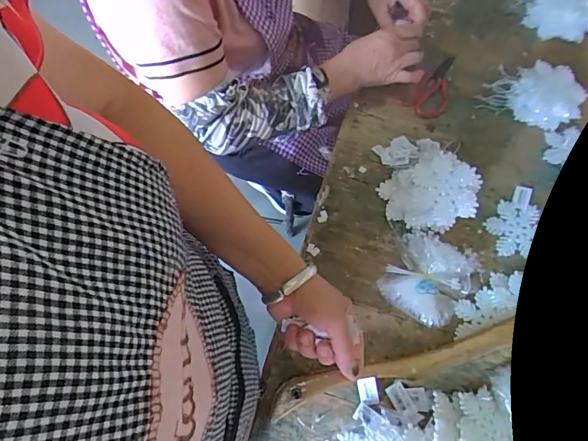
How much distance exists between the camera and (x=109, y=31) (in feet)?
1.681

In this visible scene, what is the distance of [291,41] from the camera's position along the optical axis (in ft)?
2.510

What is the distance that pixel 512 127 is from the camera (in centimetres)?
63.4

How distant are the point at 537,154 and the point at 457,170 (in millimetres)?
189

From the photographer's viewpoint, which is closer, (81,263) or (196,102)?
(81,263)

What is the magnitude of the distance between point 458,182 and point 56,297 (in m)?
0.486

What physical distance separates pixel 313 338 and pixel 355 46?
1.373 ft

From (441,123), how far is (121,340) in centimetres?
60.2

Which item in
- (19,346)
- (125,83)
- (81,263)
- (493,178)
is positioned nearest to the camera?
(19,346)

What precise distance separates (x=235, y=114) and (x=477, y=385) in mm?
452

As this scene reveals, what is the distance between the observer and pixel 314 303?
0.367 meters

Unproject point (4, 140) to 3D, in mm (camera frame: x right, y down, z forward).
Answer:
(-101, -28, 144)

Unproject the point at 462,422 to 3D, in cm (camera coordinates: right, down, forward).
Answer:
(18.5, 22.1, 44.9)

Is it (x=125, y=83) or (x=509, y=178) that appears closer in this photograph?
(x=125, y=83)

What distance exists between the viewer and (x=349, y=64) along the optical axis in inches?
23.43

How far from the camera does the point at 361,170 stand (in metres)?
0.617

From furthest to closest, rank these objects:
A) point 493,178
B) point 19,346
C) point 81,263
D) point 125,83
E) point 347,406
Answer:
1. point 493,178
2. point 347,406
3. point 125,83
4. point 81,263
5. point 19,346

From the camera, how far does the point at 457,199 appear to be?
0.523 metres

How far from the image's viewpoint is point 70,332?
0.456ft

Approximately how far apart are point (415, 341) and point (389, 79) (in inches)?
14.69

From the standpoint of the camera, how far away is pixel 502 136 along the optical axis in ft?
2.057

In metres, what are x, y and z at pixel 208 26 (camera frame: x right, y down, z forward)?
(-0.103, -0.235, 0.497)

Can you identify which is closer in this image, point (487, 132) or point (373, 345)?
point (373, 345)
